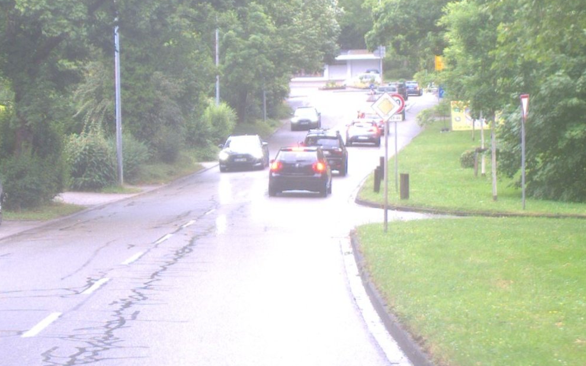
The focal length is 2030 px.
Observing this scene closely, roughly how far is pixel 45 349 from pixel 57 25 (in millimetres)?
35546

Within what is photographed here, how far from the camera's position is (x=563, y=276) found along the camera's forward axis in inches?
1045

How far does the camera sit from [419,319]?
795 inches

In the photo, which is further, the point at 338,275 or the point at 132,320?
the point at 338,275

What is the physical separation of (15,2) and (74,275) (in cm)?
2335

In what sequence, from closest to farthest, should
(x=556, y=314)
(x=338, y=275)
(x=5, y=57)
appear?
(x=556, y=314) < (x=338, y=275) < (x=5, y=57)

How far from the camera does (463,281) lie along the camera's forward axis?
82.2ft

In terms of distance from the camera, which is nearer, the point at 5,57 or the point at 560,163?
the point at 5,57

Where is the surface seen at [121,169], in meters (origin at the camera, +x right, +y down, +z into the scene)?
(-5.50, -0.43, 65.11)

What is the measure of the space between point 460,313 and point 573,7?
58.9 feet

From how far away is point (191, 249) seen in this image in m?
34.8

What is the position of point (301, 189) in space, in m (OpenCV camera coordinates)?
(0.26, 0.18, 59.75)

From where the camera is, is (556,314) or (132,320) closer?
(556,314)

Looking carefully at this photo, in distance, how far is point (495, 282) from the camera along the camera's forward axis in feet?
83.9

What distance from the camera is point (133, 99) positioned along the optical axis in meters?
73.3

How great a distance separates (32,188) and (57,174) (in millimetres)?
730

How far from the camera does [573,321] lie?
18.4 m

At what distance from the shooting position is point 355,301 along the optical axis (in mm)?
24858

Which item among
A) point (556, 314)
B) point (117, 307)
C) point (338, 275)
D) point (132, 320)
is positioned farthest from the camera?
point (338, 275)

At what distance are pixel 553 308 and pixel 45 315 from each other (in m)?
5.54

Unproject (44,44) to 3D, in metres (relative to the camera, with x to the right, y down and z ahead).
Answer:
(-6.31, -3.49, 51.38)

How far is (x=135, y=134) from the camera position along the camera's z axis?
215 feet

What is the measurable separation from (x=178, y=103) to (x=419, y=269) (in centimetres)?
4795
